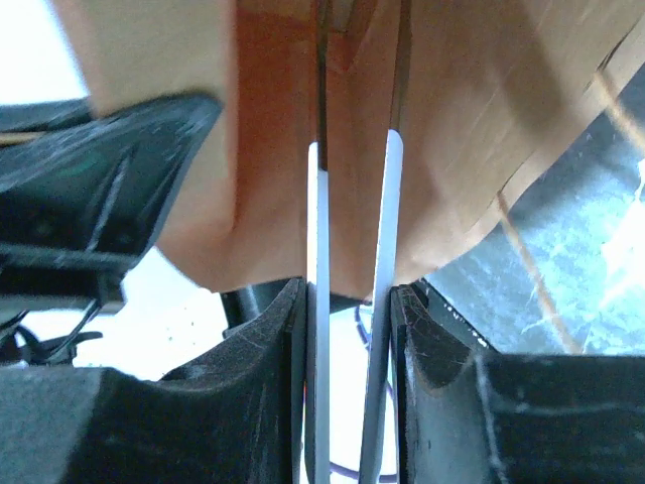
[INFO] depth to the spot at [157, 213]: 19.9 centimeters
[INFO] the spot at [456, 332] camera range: 33.8 centimeters
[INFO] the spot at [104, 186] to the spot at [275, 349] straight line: 12.7 centimeters
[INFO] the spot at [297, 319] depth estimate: 11.2 centimeters
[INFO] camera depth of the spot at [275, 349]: 9.1 centimeters
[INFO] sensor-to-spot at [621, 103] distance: 17.3 centimeters
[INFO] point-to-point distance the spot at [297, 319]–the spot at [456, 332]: 25.8 centimeters
